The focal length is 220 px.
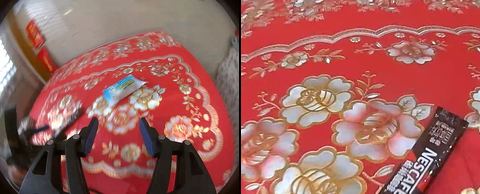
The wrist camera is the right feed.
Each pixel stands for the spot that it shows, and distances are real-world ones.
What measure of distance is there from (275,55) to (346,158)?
0.501 feet

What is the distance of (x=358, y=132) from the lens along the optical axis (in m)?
0.15

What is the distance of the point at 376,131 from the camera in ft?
0.49

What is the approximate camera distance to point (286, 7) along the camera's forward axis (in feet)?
1.08

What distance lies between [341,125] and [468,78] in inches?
5.00

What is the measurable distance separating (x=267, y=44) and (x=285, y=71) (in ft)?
0.24

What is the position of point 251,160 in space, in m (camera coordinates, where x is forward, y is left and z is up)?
(0.139, 0.080, -0.042)

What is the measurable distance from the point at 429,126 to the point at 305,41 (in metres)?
0.17

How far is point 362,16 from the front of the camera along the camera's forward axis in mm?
278

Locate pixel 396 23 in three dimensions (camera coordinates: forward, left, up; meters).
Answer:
(0.260, -0.043, 0.093)

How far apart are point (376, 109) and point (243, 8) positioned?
0.38 meters

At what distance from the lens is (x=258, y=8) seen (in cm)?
35.0

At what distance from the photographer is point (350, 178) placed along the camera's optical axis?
0.13 meters

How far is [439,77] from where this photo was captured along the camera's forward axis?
189 mm

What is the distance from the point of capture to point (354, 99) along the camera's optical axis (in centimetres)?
17.4

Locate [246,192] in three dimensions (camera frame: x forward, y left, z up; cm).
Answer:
(12.3, 7.9, -6.0)

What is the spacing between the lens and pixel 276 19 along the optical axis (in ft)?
0.97

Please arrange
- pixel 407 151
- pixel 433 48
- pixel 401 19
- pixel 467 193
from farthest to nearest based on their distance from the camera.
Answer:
pixel 401 19, pixel 433 48, pixel 407 151, pixel 467 193

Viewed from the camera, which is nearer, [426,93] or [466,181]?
[466,181]

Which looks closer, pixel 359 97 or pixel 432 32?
pixel 359 97

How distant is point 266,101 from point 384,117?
10.3 cm

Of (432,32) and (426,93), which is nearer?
(426,93)

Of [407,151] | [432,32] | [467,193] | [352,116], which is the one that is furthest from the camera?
[432,32]
